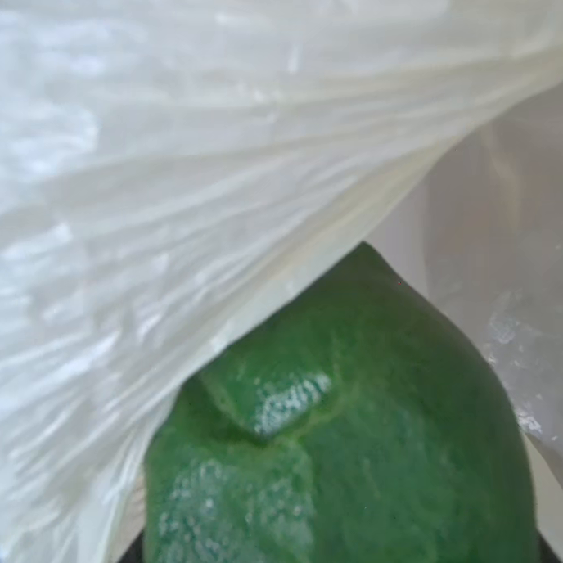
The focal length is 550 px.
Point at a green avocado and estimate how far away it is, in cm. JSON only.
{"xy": [339, 522], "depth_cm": 6.4}
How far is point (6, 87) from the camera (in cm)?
5.3
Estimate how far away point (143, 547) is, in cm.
7.6
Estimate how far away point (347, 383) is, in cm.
6.6
